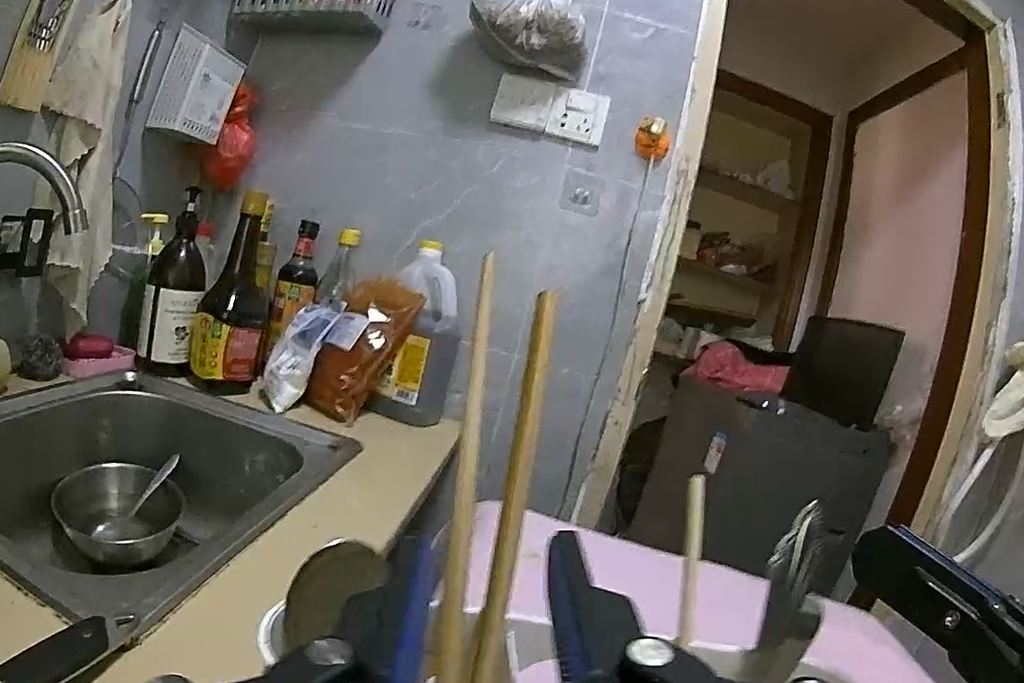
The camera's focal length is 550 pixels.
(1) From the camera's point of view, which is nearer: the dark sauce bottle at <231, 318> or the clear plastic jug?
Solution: dark sauce bottle
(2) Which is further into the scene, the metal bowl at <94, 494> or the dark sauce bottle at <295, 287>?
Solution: dark sauce bottle
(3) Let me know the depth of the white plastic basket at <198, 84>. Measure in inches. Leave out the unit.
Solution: 22.9
